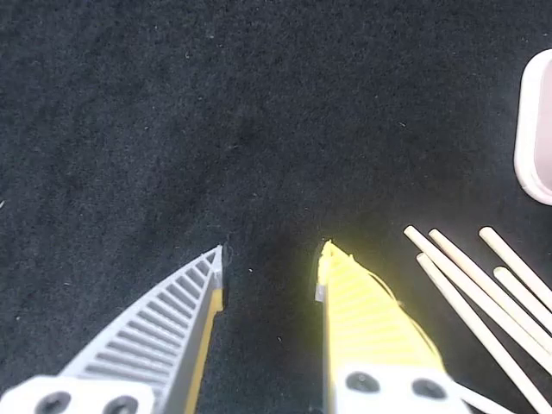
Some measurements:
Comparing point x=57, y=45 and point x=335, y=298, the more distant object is point x=57, y=45.
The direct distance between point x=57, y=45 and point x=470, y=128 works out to 6.9 inches.
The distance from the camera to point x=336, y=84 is 6.6 inches.
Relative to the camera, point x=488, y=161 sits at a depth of 6.7 inches.
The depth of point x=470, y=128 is 6.7 inches.
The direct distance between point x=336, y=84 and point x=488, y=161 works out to 2.9 inches.
